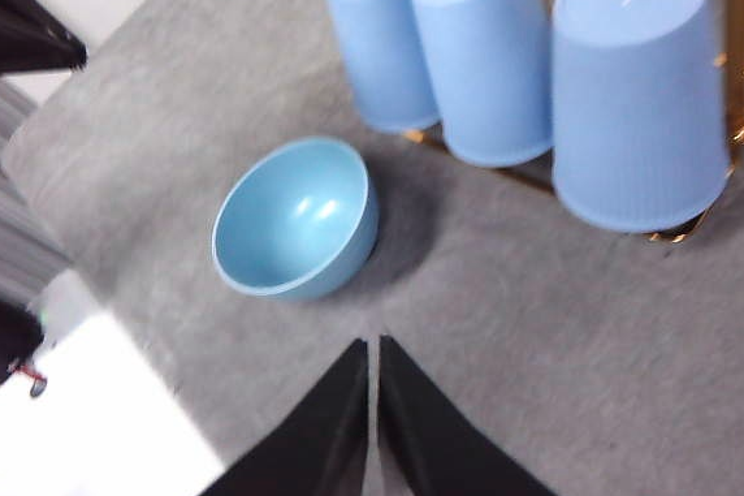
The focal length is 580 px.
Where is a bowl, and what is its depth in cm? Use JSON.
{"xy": [295, 219], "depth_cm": 43.6}
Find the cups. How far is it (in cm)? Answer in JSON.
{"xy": [627, 89], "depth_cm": 23.6}
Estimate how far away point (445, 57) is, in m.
0.307
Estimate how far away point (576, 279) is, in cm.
33.4
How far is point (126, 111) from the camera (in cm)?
68.1
